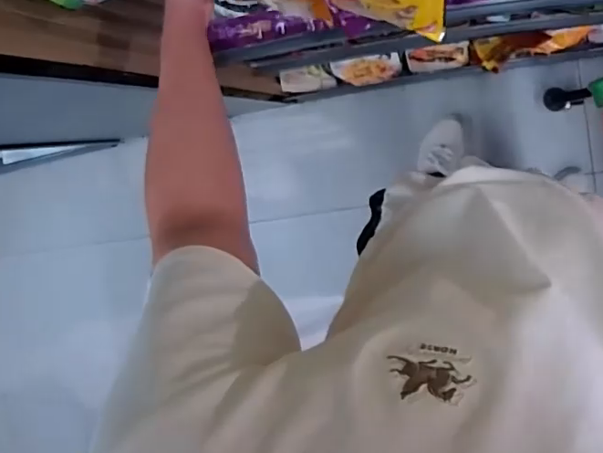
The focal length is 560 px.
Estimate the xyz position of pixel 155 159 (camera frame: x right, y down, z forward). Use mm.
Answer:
(-133, -56, 492)

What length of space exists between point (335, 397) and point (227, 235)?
254 mm

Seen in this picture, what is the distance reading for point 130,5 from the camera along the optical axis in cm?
74.1

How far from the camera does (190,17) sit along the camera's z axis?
545 millimetres

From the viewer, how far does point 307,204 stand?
68.60 inches

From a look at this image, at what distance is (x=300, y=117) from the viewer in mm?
1678

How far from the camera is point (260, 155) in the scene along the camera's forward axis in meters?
1.76

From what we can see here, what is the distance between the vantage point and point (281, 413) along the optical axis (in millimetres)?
217

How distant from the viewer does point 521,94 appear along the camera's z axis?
1524 millimetres

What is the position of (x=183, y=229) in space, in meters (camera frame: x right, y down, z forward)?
(-0.099, 0.003, 0.459)

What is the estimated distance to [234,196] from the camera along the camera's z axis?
49.4 centimetres

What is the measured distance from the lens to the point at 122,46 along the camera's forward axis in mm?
764

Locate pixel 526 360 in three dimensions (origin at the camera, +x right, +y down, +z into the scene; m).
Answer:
(0.096, 0.061, 0.229)
